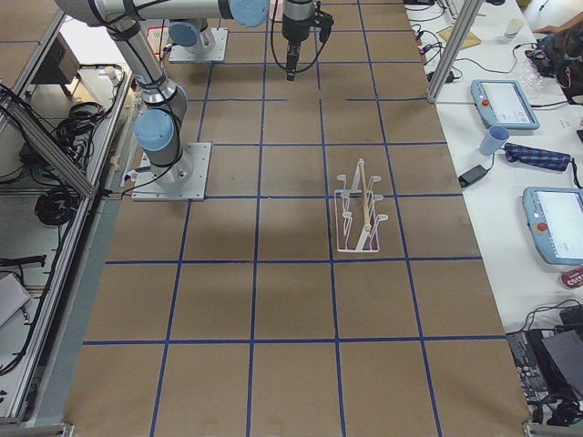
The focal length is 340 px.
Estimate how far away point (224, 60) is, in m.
1.544
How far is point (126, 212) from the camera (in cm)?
115.2
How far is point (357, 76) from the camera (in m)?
1.492
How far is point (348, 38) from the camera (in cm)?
162.9
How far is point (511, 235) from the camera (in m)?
1.183
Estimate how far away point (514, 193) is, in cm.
126.8
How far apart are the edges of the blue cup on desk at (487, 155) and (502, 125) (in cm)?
12.2
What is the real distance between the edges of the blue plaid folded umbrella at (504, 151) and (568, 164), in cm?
23.9
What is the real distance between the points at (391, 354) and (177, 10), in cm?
98.4
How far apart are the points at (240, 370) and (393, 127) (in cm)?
104.0
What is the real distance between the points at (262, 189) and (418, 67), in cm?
94.1
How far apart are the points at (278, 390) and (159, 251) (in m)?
0.554
